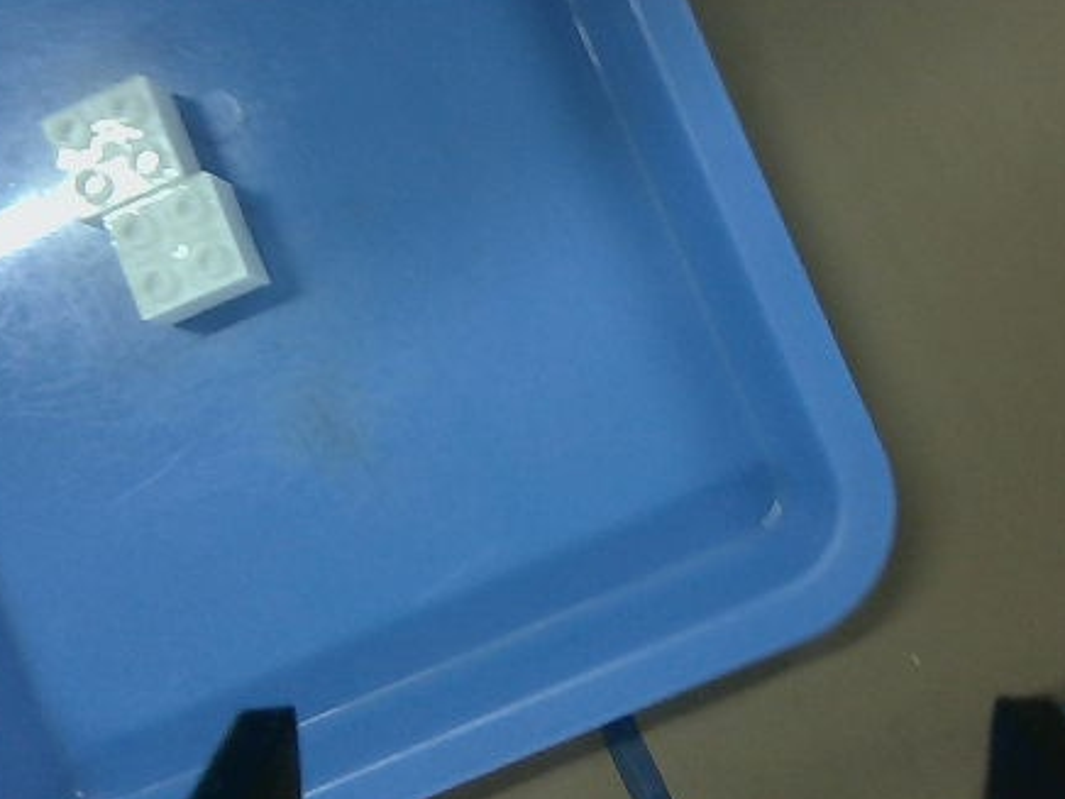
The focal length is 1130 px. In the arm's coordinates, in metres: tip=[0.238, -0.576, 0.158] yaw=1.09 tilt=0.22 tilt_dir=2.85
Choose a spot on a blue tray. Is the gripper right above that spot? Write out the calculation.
Blue tray: pixel (526, 465)
Going straight down, the gripper lands at: (627, 600)
Error right in the picture ≈ -0.027 m
Error up in the picture ≈ 0.037 m
Picture right, in the arm's axes = (cos(yaw), sin(yaw)) = (cos(1.09), sin(1.09)) = (0.462, 0.887)
Picture up, in the arm's axes = (-sin(yaw), cos(yaw)) = (-0.887, 0.462)
Move = error right · picture right + error up · picture up = -0.027 · (0.462, 0.887) + 0.037 · (-0.887, 0.462) = (-0.045, -0.007) m
Goal = tip + move = (0.238, -0.576) + (-0.045, -0.007) = (0.193, -0.583) m
Length of the move = √((-0.045)² + (-0.007)²) = 0.046 m
Lined up (within 0.02 m)? 0.046 ≥ 0.02, so no
